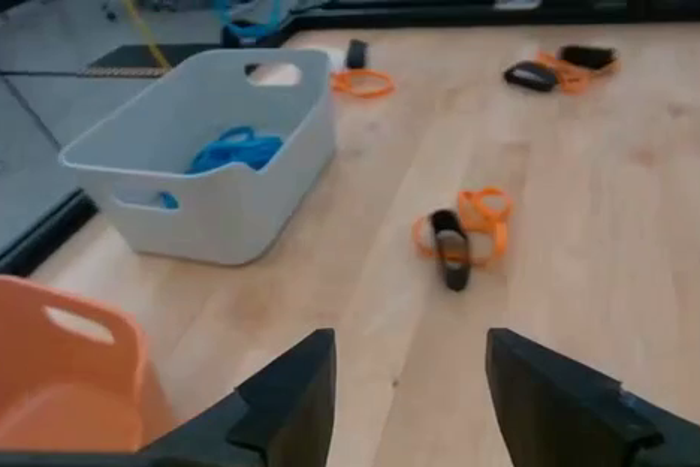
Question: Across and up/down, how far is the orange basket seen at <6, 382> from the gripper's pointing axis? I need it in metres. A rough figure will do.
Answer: left by 0.21m, down by 0.09m

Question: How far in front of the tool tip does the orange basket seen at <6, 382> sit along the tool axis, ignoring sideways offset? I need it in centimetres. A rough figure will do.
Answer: 13cm

